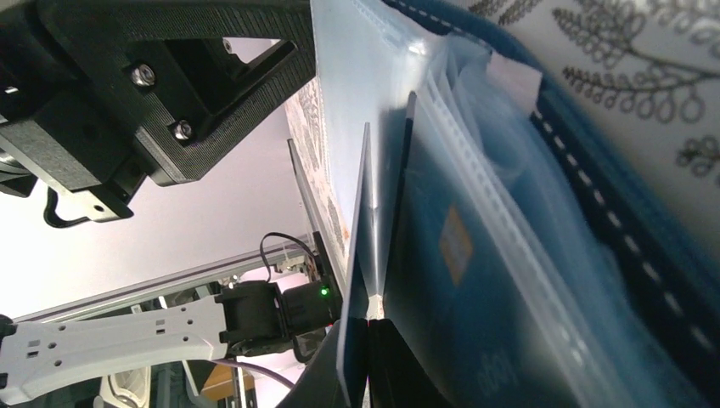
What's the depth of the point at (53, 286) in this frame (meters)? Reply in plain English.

Measured from the camera, the point at (53, 286) is 0.721 m away.

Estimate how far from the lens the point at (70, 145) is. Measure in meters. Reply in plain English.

The camera sees the point at (70, 145) at a depth of 0.111 m.

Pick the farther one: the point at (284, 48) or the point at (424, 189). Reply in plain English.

Between the point at (284, 48) and the point at (424, 189), the more distant from the lens is the point at (284, 48).

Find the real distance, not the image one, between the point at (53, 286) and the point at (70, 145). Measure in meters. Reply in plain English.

The vector from the point at (53, 286) to the point at (70, 145) has a length of 0.826 m.

